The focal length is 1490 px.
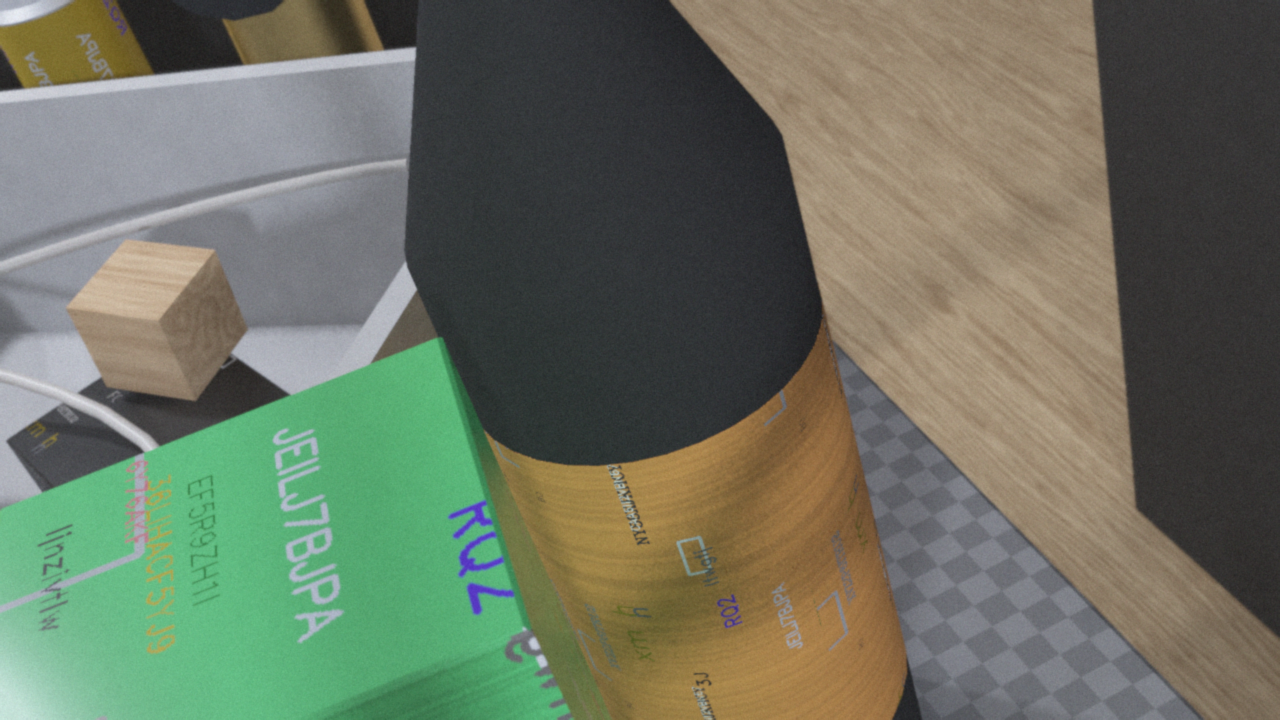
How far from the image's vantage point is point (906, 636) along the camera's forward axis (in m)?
0.42

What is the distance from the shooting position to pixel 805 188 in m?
1.73

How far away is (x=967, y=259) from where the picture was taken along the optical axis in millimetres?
1541

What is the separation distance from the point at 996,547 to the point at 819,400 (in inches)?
6.48

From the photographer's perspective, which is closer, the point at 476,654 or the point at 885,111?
the point at 476,654

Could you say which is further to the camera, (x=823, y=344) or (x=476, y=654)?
(x=823, y=344)

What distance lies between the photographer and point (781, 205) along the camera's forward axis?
0.27m

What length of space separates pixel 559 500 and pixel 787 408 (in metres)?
0.05

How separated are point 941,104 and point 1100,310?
1.486 ft

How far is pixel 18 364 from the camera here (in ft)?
2.18

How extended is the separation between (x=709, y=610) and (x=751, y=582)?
0.01 m

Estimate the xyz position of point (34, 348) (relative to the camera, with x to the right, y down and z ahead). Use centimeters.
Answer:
(-27.4, -0.5, 67.1)

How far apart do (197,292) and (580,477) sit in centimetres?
22.3

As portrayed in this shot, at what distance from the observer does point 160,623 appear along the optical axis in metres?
0.20

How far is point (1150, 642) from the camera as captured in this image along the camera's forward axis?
1.12 metres

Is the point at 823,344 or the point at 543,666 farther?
the point at 823,344

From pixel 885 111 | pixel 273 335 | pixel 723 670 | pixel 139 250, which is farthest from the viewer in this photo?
pixel 885 111

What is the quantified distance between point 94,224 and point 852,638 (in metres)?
0.42

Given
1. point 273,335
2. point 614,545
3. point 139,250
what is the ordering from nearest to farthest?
point 614,545, point 139,250, point 273,335

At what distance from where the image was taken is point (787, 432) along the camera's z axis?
287 millimetres

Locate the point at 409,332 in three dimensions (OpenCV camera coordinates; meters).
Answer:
(-0.062, -0.007, 0.397)

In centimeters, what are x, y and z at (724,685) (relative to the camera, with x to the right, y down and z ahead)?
(1.8, 6.9, 31.7)

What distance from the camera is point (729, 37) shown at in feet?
6.79
